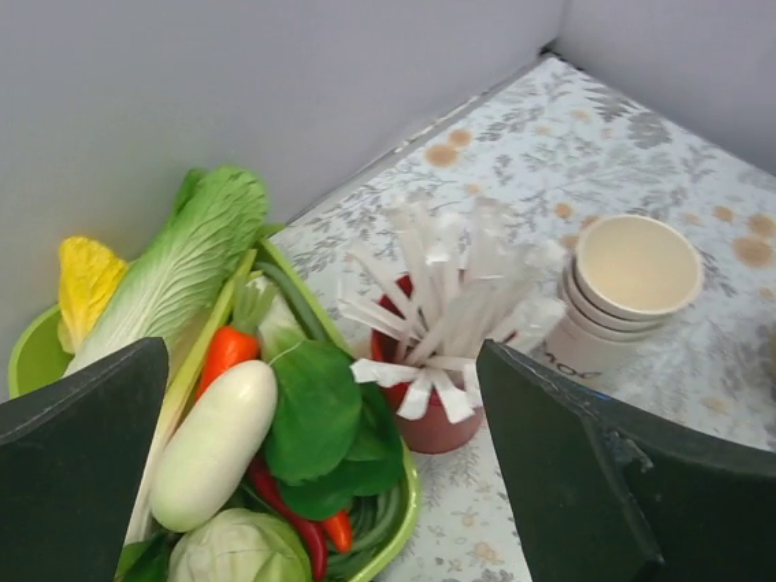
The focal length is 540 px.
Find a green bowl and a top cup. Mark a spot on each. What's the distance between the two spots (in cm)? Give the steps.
Green bowl: at (39, 363), depth ≈ 50.6 cm
Top cup: at (637, 267), depth ≈ 39.7 cm
Offset in the image plane ≈ 51.2 cm
Depth offset = 50.6 - 39.7 = 10.9 cm
Distance = √(offset in the image plane² + depth offset²) = √(51.2² + 10.9²) = 52.3 cm
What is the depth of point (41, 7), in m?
0.346
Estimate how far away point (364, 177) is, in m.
0.679
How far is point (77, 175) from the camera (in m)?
0.442
